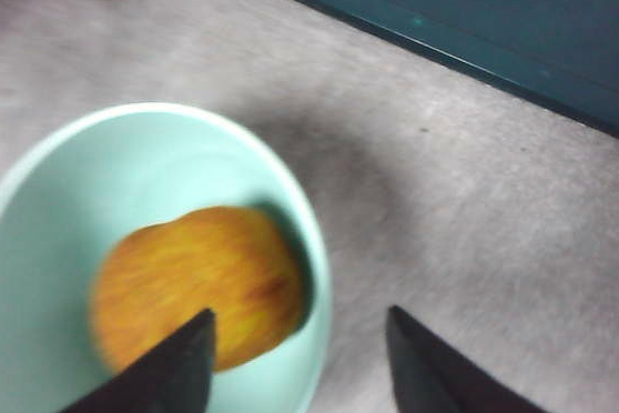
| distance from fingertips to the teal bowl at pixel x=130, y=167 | 9.6 cm. |
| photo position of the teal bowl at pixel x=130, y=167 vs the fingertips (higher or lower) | Higher. |
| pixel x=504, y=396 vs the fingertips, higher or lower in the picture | Lower. |
